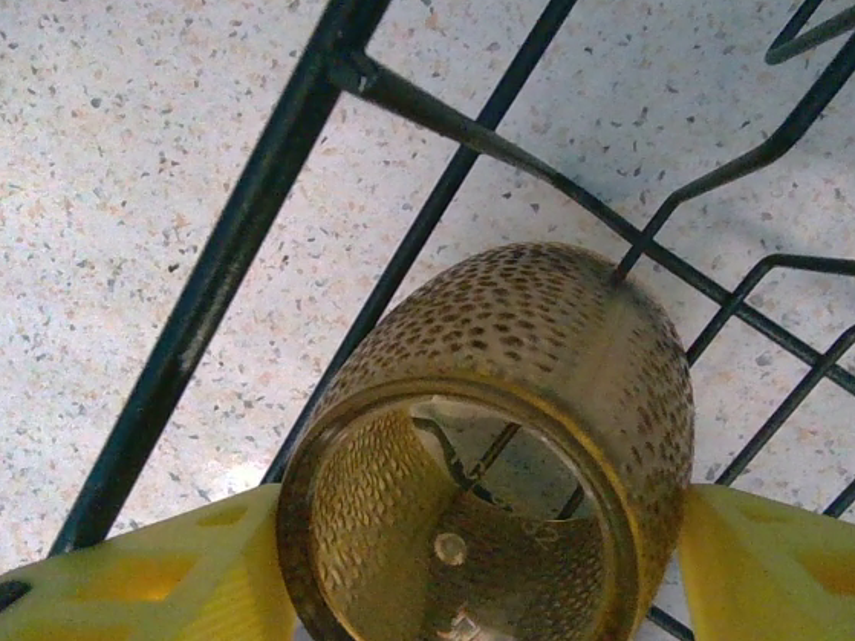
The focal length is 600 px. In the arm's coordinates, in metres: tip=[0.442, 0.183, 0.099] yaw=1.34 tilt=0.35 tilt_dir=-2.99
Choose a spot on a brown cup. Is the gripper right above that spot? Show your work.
Brown cup: at (511, 366)
Where the gripper would land: (529, 373)
Error right in the image ≈ 0.004 m
Error up in the image ≈ 0.027 m
Image right, in the arm's axes = (cos(yaw), sin(yaw)) = (cos(1.34), sin(1.34)) = (0.229, 0.973)
Image up, in the arm's axes = (-sin(yaw), cos(yaw)) = (-0.973, 0.229)
Move = error right × image right + error up × image up = 0.004 × (0.229, 0.973) + 0.027 × (-0.973, 0.229) = (-0.025, 0.010) m
Goal = tip + move = (0.442, 0.183) + (-0.025, 0.010) = (0.417, 0.193) m
Distance to move = √((-0.025)² + 0.010²) = 0.027 m
Lined up (within 0.02 m)? 0.027 ≥ 0.02, so no
